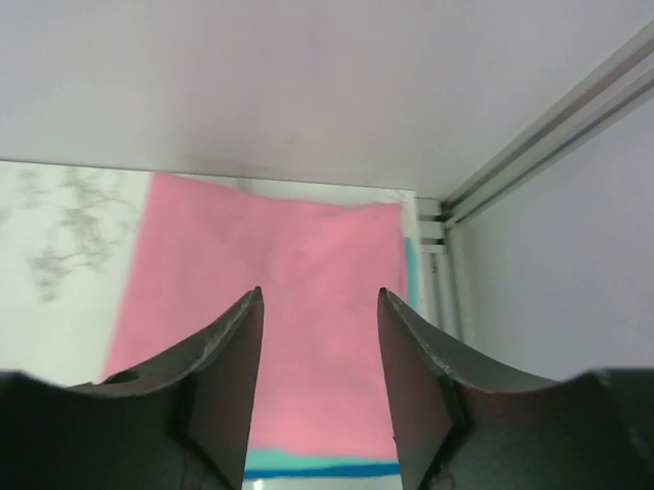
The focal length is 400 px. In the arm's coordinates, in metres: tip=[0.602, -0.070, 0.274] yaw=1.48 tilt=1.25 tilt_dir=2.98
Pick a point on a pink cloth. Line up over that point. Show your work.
Pink cloth: pixel (212, 242)
Where the gripper would land: (271, 357)
Error right in the picture ≈ -0.056 m
Error up in the picture ≈ 0.096 m
Picture right, in the arm's axes = (cos(yaw), sin(yaw)) = (cos(1.48), sin(1.48)) = (0.091, 0.996)
Picture up, in the arm's axes = (-sin(yaw), cos(yaw)) = (-0.996, 0.091)
Move = error right × picture right + error up × picture up = -0.056 × (0.091, 0.996) + 0.096 × (-0.996, 0.091) = (-0.101, -0.047) m
Target = tip + move = (0.602, -0.070) + (-0.101, -0.047) = (0.501, -0.117) m
Length of the move = √((-0.101)² + (-0.047)²) = 0.111 m
Lined up to begin with (within 0.02 m)? 0.111 ≥ 0.02, so no
